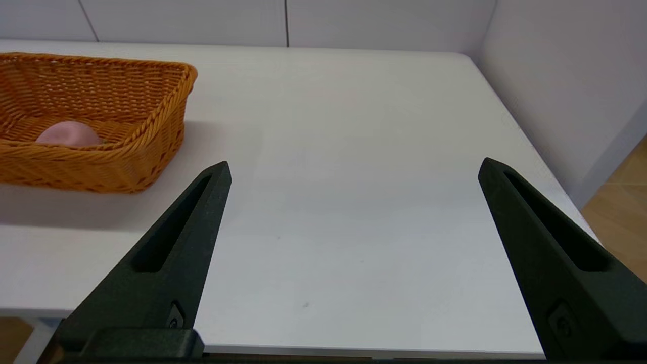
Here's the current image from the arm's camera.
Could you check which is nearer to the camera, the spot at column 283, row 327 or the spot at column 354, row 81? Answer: The spot at column 283, row 327.
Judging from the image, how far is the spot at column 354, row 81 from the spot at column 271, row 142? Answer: 210 millimetres.
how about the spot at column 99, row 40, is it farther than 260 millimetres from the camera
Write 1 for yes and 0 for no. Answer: 1
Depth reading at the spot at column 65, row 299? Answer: 237 millimetres.
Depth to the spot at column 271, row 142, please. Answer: 386 millimetres.
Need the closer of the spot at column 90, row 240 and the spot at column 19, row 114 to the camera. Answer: The spot at column 90, row 240.
